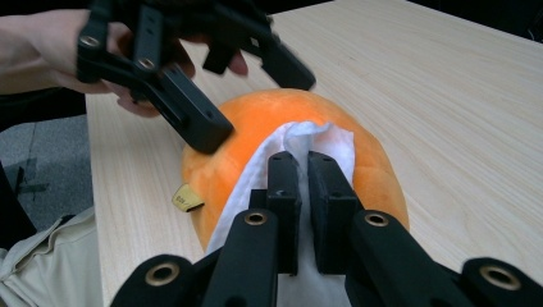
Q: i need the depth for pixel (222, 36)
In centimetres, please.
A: 18.7 centimetres
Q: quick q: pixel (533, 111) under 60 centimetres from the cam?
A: yes
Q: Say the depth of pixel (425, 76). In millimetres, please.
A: 351 millimetres
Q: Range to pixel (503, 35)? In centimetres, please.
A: 42.9 centimetres
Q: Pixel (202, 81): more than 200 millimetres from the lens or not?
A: yes
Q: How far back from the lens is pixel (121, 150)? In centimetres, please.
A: 27.7 centimetres
